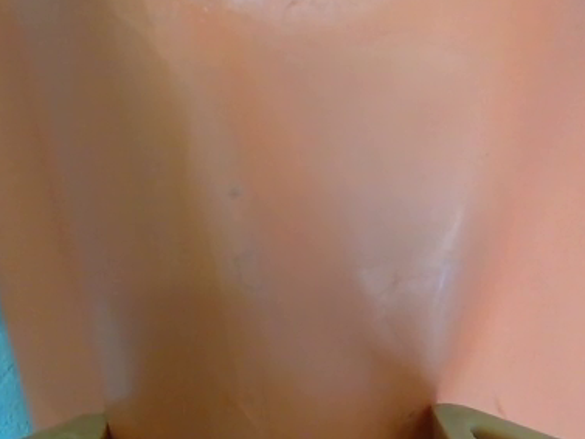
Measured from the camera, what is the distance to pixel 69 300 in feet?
0.357

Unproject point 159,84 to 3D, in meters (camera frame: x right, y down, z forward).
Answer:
(-0.013, -0.014, 0.060)

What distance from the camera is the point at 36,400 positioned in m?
0.116

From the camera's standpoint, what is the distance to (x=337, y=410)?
0.243ft

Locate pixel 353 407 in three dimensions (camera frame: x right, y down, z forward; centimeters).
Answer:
(0.7, 2.3, 7.5)

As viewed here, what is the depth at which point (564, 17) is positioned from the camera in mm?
96

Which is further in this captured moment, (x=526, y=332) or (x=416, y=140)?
(x=526, y=332)

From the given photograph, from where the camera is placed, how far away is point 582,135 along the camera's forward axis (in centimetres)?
10.6

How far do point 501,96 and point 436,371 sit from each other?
40 millimetres

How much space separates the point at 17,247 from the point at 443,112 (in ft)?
0.252

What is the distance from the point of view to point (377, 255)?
2.88 inches

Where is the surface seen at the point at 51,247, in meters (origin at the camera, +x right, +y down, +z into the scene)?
(-0.043, 0.005, 0.106)

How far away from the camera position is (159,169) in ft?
0.204

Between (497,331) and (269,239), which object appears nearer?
(269,239)

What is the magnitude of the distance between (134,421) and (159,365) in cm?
1.0

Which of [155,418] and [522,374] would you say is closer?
[155,418]

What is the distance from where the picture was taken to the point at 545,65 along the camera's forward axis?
9.5cm

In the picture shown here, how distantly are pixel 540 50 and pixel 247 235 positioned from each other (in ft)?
0.190

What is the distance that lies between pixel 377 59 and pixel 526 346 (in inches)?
2.33

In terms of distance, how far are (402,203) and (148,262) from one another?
31 millimetres

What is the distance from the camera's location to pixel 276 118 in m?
0.065
